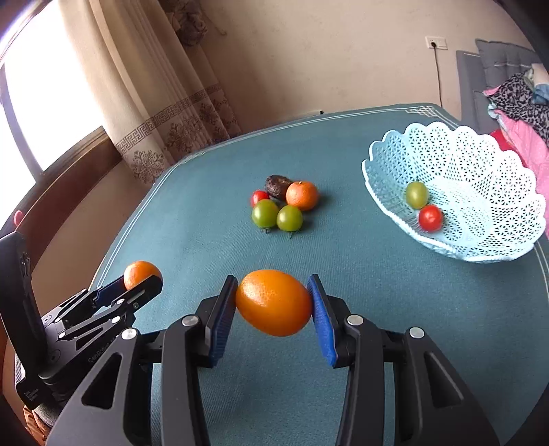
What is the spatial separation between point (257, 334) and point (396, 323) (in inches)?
4.90

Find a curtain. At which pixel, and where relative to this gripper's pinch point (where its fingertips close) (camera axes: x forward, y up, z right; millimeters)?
[165,113], offset (548, 490, -430)

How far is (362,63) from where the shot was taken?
954mm

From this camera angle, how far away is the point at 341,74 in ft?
3.442

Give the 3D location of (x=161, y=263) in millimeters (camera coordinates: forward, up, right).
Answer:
(294, -57, -174)

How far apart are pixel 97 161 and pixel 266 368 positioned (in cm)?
78.9

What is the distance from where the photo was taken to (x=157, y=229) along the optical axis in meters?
0.366

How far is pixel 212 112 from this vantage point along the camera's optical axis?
1013 millimetres

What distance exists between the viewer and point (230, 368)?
0.161m

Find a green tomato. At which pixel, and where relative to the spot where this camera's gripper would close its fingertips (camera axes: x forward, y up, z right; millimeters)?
(417, 195), offset (55, 70, 153)

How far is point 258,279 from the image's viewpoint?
0.106 metres

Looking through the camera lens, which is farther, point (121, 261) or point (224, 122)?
point (224, 122)

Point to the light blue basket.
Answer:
[480, 165]

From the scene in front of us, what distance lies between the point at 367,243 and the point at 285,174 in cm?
18.6

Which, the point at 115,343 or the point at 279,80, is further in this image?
the point at 279,80

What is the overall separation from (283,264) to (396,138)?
0.216m

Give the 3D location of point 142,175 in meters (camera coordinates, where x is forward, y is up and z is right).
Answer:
(0.661, 0.190, -0.484)

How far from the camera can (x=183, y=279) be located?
257mm

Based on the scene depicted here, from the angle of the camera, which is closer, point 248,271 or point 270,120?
point 248,271

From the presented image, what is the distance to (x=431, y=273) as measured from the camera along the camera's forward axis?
0.487 ft

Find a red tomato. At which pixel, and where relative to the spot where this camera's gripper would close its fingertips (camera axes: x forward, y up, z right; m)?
(431,218), offset (0.031, 0.045, 0.151)
